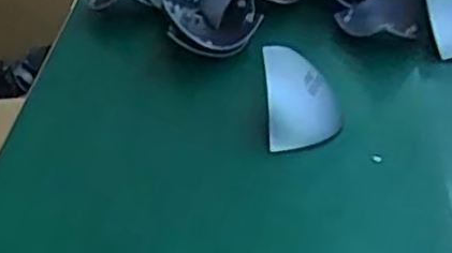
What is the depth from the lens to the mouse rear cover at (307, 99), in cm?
41.4
